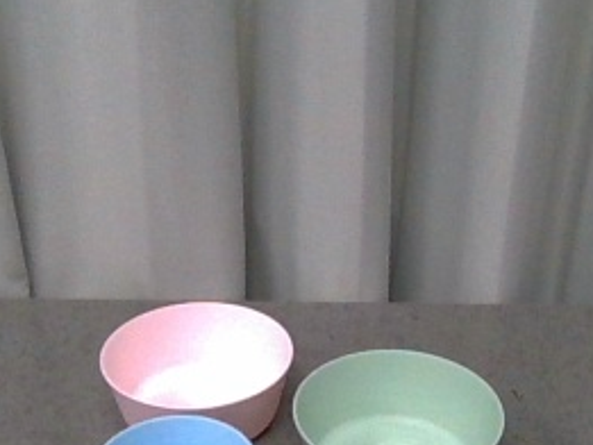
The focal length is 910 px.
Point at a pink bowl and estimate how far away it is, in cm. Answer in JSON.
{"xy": [196, 364], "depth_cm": 61.6}
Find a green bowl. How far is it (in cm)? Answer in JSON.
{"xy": [396, 434], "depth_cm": 55.7}
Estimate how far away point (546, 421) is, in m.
0.578
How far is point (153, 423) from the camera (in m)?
0.441
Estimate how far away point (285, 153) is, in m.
0.673
